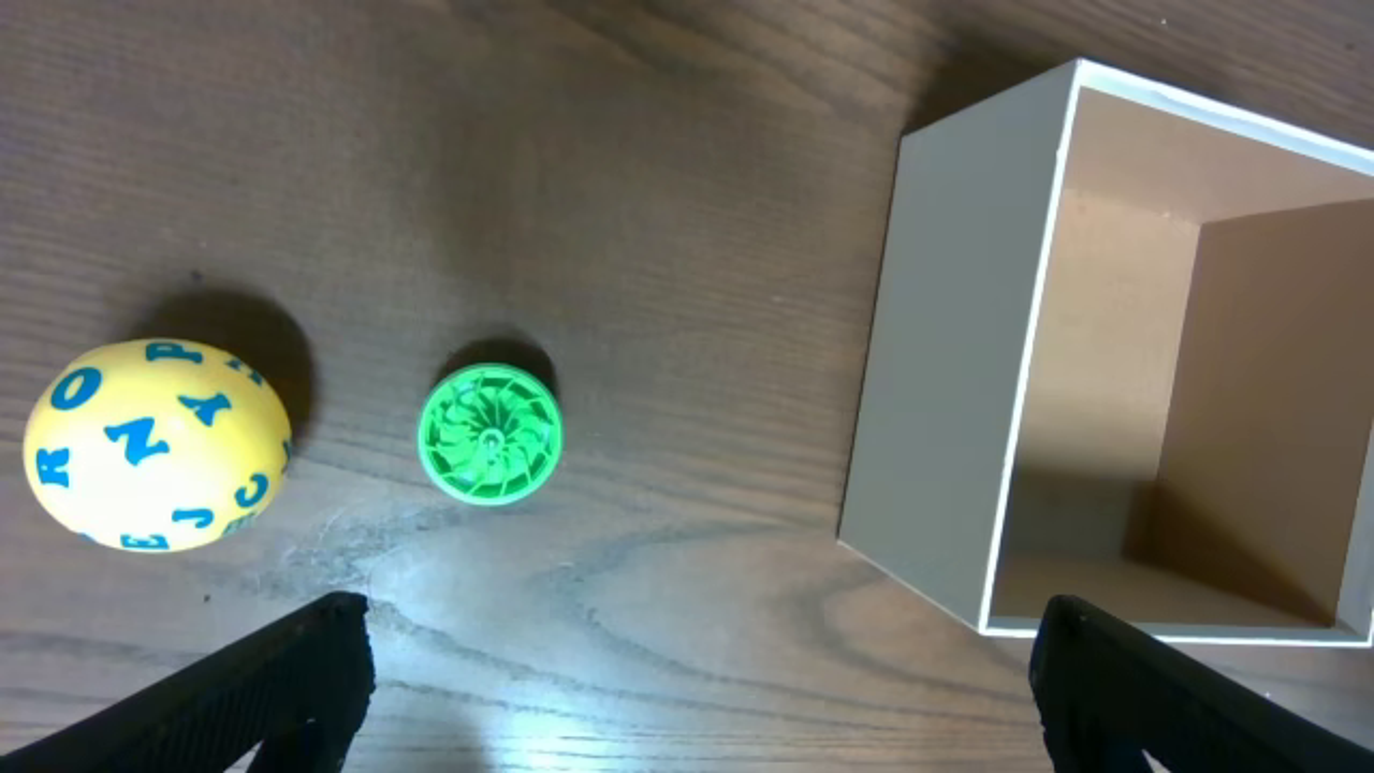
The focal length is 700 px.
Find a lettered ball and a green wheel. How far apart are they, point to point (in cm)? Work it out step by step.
Lettered ball: at (157, 447), depth ≈ 19.0 cm
Green wheel: at (492, 436), depth ≈ 25.1 cm
Gap across the image ≈ 7.5 cm
Depth gap = 25.1 - 19.0 = 6.1 cm
Total distance = √(gap across the image² + depth gap²) = √(7.5² + 6.1²) = 9.7 cm
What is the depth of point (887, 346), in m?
0.301
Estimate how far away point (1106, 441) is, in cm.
35.6
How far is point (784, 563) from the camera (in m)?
0.316
